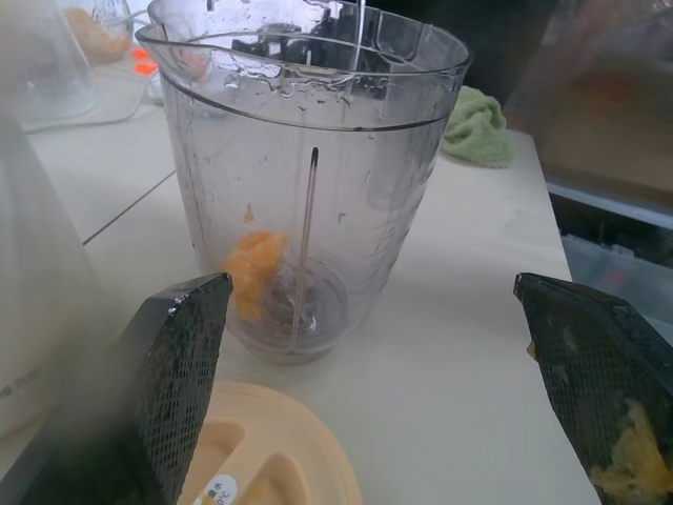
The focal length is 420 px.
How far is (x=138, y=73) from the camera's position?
0.59m

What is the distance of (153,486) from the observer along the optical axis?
2.36 inches

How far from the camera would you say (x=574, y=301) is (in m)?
0.08

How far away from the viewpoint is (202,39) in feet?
0.62

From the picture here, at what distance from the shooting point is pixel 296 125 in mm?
133

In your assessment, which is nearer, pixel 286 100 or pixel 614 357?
pixel 614 357

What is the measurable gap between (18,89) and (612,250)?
1153 mm

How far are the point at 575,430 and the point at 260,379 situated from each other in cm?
18.3

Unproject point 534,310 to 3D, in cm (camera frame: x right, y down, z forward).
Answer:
(4.3, 1.2, 8.9)

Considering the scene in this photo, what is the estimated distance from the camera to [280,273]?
18.8cm

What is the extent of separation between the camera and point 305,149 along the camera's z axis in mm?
139

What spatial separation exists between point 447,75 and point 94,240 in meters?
0.28

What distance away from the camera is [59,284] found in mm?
198

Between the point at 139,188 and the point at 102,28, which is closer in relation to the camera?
the point at 139,188

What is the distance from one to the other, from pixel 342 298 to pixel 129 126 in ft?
1.22

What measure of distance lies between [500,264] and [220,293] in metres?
0.31

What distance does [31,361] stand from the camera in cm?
19.0

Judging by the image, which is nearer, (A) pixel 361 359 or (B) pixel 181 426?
(B) pixel 181 426

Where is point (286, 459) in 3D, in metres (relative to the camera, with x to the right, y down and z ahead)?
(-0.021, 0.089, 0.179)

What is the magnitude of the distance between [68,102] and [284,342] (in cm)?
43.8

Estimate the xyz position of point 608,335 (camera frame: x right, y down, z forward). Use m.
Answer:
(0.045, 0.013, 0.067)

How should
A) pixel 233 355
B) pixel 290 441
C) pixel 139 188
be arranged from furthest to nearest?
pixel 139 188
pixel 233 355
pixel 290 441

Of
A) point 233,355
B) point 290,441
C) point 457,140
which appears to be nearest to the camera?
point 290,441
